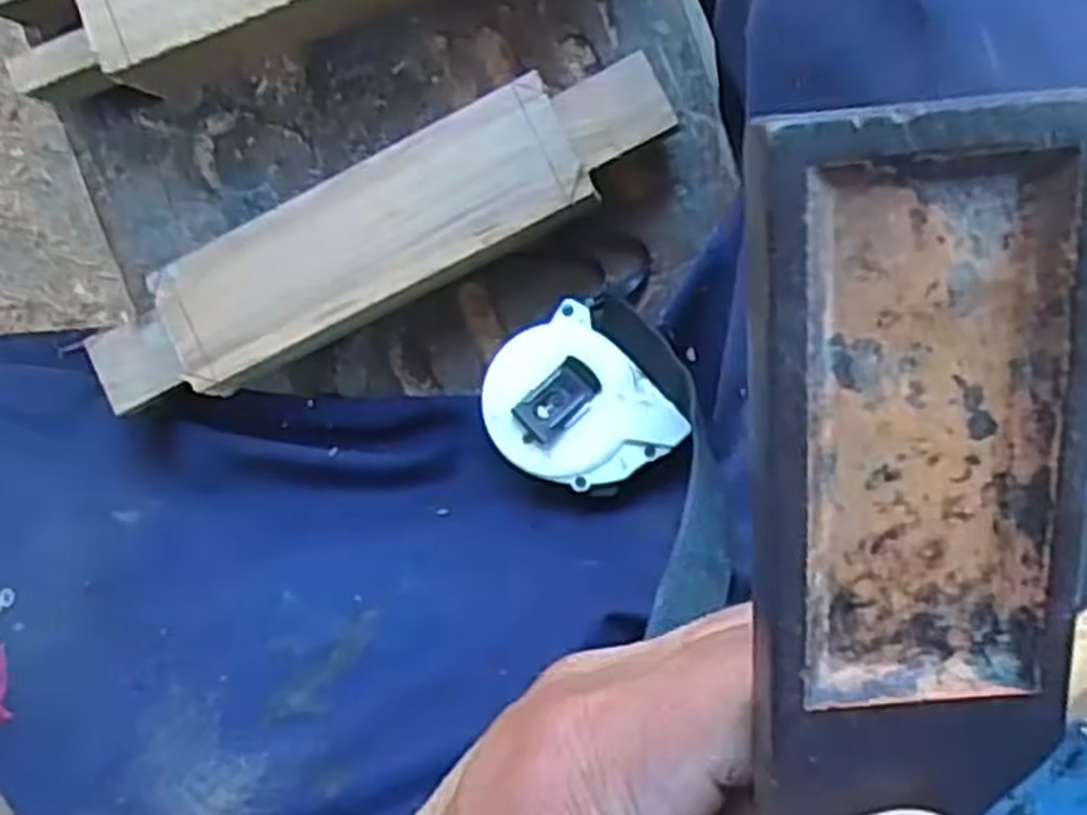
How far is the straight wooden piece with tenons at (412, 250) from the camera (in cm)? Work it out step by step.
Opposite edges: (98, 383), (659, 85)
Actual span ≈ 24.8 cm
Span in the image = sqrt((659 - 98)^2 + (383 - 85)^2) = 635 px
Focal length ≈ 990 px
Depth = focal length * actual span / span in the image = 990 * 24.8 / 635 = 38.7 cm
